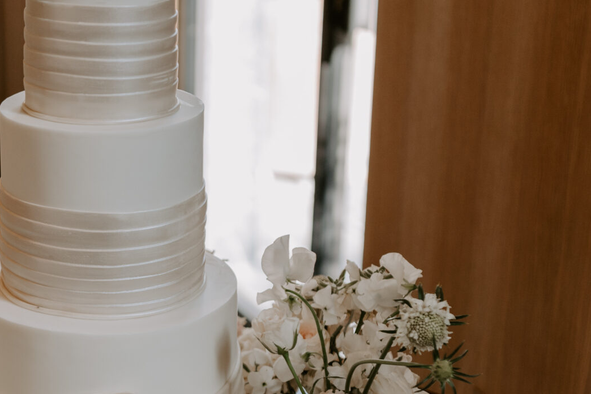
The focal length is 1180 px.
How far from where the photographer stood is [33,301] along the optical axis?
1.20m

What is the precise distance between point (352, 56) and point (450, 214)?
2.82 ft

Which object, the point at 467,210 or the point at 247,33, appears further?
the point at 247,33

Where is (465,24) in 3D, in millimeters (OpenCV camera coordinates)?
(278, -285, 2024)

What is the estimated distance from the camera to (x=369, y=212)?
7.66ft

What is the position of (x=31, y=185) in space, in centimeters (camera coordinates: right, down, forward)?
(-27, -1, 117)

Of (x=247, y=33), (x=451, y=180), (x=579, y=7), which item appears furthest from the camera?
(x=247, y=33)

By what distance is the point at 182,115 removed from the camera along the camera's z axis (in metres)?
1.21

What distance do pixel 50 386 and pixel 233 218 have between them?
7.73 ft

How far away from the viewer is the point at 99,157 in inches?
45.1

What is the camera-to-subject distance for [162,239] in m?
1.19

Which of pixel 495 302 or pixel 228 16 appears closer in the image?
pixel 495 302

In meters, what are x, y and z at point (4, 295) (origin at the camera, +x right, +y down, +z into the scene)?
(-0.31, 0.10, 1.23)

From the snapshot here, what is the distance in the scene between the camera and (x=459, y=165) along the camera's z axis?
2067 millimetres

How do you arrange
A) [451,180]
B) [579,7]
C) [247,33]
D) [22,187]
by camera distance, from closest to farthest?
1. [22,187]
2. [579,7]
3. [451,180]
4. [247,33]

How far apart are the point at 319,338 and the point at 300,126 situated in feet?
6.28

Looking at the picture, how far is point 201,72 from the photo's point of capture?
3.48 metres

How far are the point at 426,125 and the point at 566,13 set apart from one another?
42 cm

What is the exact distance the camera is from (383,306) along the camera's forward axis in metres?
1.31

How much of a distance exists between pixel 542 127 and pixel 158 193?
2.81ft

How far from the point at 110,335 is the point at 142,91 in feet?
0.80

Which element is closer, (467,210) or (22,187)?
(22,187)

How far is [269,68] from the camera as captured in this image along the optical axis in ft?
10.6
